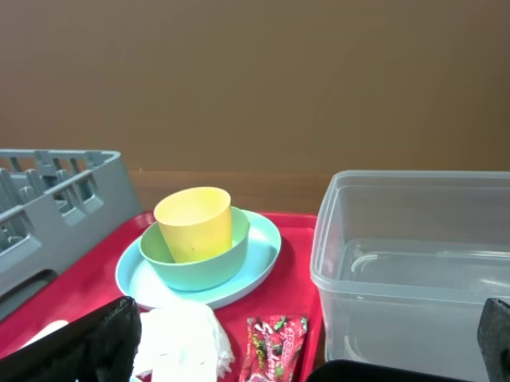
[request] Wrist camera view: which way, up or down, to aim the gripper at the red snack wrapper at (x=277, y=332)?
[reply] Down.
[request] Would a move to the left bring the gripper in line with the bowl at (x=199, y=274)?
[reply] Yes.
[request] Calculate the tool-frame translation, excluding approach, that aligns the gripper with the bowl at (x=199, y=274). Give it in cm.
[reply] Left by 10.7cm, then down by 15.0cm.
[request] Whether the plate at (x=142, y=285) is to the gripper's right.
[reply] No.
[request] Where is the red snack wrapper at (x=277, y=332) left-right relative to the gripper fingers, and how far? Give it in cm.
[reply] Left by 2.9cm.
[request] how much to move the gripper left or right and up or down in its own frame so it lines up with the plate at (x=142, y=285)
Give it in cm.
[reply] Left by 18.2cm, then down by 18.5cm.
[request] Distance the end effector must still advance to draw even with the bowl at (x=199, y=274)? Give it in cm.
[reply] Roughly 20.1cm.
